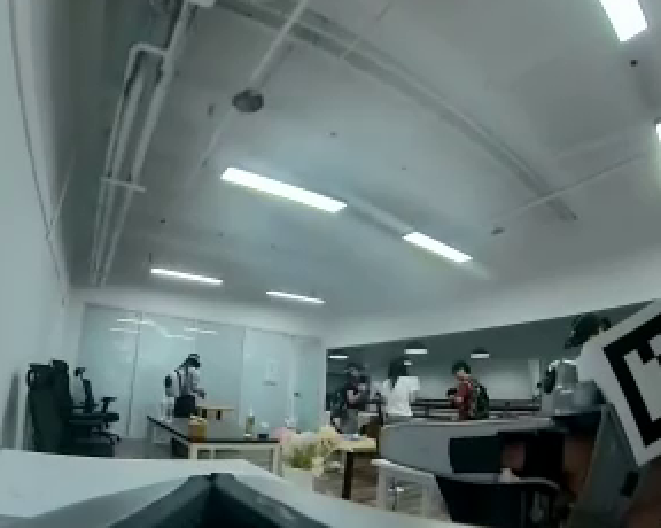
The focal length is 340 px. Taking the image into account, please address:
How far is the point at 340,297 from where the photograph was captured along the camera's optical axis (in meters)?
5.895

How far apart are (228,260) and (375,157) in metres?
2.779

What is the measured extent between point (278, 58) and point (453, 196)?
2.811 metres

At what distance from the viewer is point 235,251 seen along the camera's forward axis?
546.7 cm

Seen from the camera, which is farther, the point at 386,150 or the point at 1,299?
the point at 386,150

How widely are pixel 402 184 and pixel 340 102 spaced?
151.2 cm

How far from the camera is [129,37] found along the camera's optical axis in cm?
197.9

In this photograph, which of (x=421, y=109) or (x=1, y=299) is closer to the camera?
(x=1, y=299)

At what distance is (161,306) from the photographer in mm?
4624

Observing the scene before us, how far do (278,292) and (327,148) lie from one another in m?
2.570

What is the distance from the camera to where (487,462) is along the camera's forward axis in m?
0.167

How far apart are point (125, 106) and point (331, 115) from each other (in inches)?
77.50

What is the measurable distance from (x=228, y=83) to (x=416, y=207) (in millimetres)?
2926

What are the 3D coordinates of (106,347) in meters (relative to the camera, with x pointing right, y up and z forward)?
(-3.127, -1.172, 4.100)

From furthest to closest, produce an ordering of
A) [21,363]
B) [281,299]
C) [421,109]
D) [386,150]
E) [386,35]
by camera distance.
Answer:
[281,299] > [386,150] > [421,109] > [386,35] > [21,363]

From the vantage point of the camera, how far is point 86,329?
4039mm

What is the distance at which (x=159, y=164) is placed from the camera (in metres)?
3.615

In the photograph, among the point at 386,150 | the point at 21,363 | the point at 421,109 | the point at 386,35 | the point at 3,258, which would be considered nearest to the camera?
the point at 3,258

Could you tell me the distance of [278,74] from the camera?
2.745 meters

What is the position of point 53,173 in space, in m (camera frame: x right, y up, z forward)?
(-1.779, 0.694, 1.811)

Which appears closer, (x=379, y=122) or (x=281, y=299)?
(x=379, y=122)

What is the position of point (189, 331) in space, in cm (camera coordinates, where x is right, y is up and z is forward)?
(-204.8, -99.5, 475.1)

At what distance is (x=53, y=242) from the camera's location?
2216mm
